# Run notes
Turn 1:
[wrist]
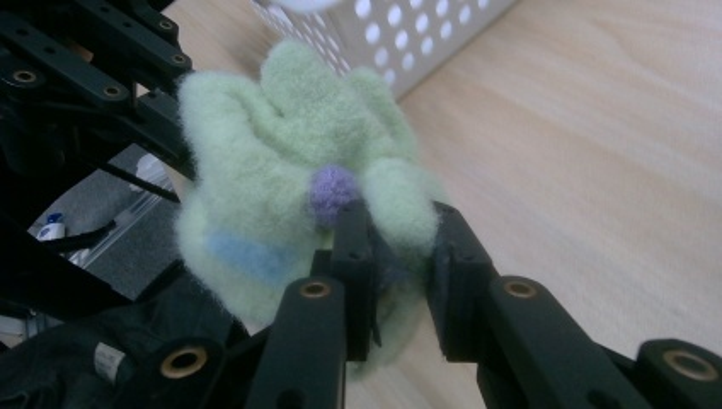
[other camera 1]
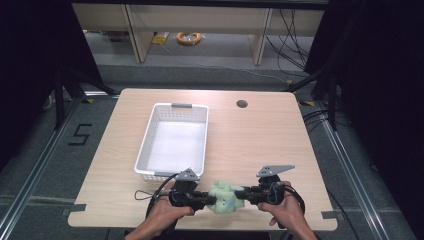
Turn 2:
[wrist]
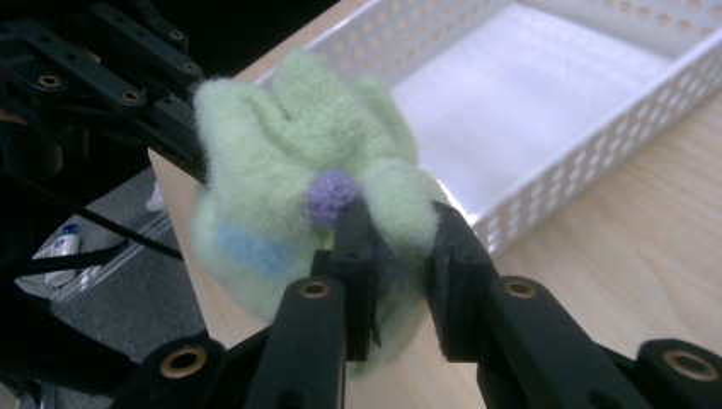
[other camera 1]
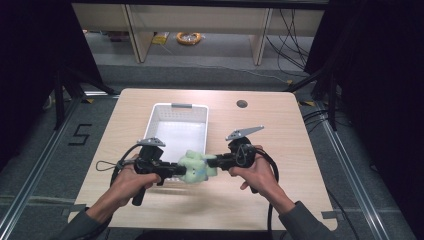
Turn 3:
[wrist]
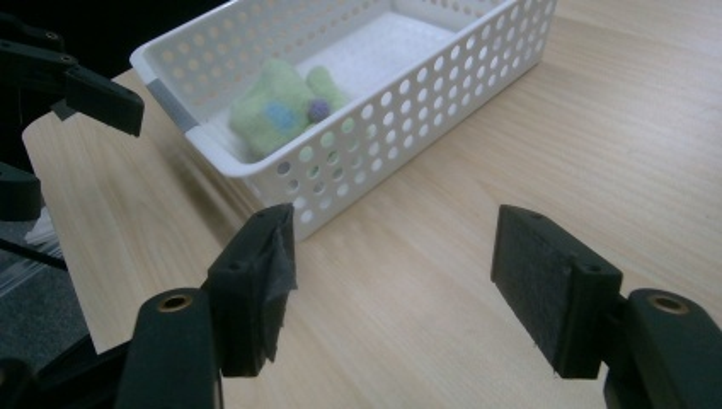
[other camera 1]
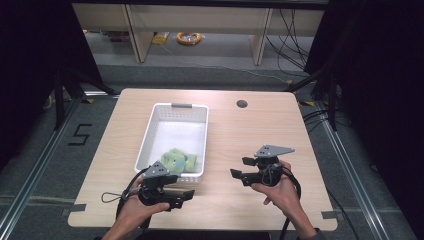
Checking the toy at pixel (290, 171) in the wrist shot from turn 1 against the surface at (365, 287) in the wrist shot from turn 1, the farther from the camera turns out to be the toy at pixel (290, 171) in the wrist shot from turn 1.
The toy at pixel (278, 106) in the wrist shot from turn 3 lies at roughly 10.5 inches from the camera.
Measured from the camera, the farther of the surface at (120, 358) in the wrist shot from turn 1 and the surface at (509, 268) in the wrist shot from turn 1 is the surface at (120, 358) in the wrist shot from turn 1.
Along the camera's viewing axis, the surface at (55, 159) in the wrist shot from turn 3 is 14.8 inches out.
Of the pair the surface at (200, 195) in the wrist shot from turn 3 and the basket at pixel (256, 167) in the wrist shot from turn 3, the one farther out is the surface at (200, 195) in the wrist shot from turn 3.
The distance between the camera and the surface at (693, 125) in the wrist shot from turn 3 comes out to 9.9 inches.
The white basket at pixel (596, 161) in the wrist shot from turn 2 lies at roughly 8.3 inches from the camera.
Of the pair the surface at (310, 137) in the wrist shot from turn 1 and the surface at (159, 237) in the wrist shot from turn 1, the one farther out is the surface at (159, 237) in the wrist shot from turn 1.
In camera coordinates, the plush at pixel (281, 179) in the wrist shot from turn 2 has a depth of 4.0 inches.
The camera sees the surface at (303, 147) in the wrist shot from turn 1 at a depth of 4.2 inches.
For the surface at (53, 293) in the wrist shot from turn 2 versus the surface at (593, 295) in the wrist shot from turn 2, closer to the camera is the surface at (593, 295) in the wrist shot from turn 2.
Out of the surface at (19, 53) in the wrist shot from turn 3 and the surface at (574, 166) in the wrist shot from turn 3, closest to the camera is the surface at (19, 53) in the wrist shot from turn 3.
